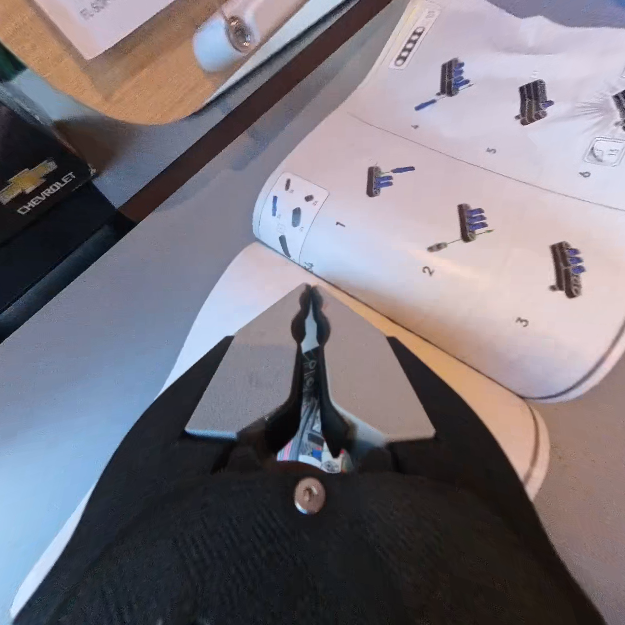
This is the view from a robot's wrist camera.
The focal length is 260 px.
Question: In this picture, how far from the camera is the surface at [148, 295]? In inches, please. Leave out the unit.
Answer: 7.2

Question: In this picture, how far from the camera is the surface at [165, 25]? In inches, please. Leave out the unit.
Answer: 4.6

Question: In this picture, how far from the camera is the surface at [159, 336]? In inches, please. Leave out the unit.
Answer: 7.0

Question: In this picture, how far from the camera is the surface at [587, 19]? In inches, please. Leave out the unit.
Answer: 8.1

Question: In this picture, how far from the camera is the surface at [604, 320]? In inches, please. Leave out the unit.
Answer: 5.0

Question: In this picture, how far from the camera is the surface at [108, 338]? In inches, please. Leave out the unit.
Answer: 7.1

